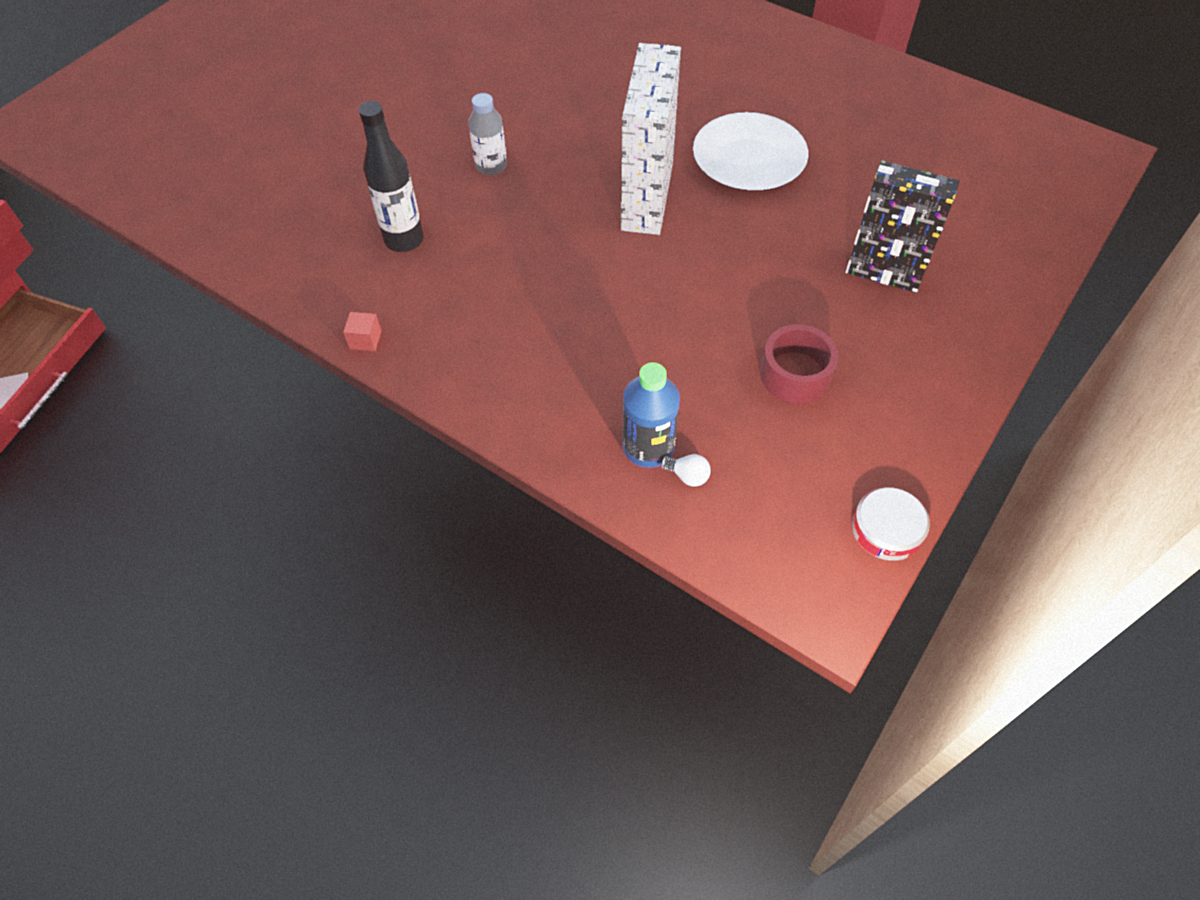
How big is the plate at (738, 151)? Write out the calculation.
Actual span ≈ 17.7 cm
Opposite edges: (694, 151), (807, 151)
Span in pixels = 807 - 694 = 113 px
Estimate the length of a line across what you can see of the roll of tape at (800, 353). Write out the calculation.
Actual span ≈ 10.8 cm
Opposite edges: (785, 400), (810, 326)
Span in pixels = sqrt((810 - 785)^2 + (400 - 326)^2) = 78 px
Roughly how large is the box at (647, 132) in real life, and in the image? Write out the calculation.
Actual span ≈ 25.7 cm
Opposite edges: (641, 232), (654, 44)
Span in pixels = sqrt((654 - 641)^2 + (232 - 44)^2) = 188 px
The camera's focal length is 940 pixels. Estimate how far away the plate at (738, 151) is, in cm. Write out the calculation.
Distance from the camera = focal length * actual span / span in pixels = 940 * 17.7 / 113 = 147.2 cm
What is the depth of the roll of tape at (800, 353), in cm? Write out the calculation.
Distance from the camera = focal length * actual span / span in pixels = 940 * 10.8 / 78 = 130.2 cm
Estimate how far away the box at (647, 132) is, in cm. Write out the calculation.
Distance from the camera = focal length * actual span / span in pixels = 940 * 25.7 / 188 = 128.5 cm
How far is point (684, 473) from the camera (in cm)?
115.2
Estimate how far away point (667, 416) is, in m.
1.10
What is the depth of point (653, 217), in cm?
138.1
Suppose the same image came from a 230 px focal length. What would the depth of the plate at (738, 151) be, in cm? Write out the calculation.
Distance from the camera = focal length * actual span / span in pixels = 230 * 17.7 / 113 = 36.0 cm
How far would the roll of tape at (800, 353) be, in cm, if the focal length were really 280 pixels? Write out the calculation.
Distance from the camera = focal length * actual span / span in pixels = 280 * 10.8 / 78 = 38.8 cm
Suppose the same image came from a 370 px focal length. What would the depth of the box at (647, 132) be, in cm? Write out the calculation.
Distance from the camera = focal length * actual span / span in pixels = 370 * 25.7 / 188 = 50.6 cm
